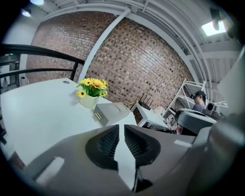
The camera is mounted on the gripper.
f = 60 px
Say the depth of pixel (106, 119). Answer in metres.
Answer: 0.240 metres.
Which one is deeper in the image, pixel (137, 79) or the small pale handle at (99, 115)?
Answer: Pixel (137, 79).
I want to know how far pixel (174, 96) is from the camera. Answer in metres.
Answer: 1.266 metres.
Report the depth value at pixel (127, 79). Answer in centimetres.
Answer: 110.9 centimetres.
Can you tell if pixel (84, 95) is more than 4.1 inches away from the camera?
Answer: Yes.
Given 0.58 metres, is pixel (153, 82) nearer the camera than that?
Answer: No.
